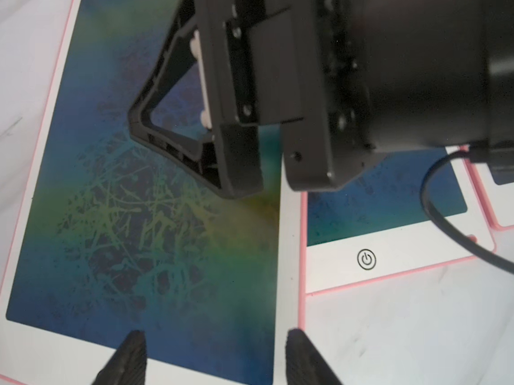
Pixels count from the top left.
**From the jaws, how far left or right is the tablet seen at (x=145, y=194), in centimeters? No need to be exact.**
Left 4cm

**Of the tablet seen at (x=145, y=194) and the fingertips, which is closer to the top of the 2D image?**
The tablet seen at (x=145, y=194)

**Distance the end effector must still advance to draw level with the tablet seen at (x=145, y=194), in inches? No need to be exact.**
3in

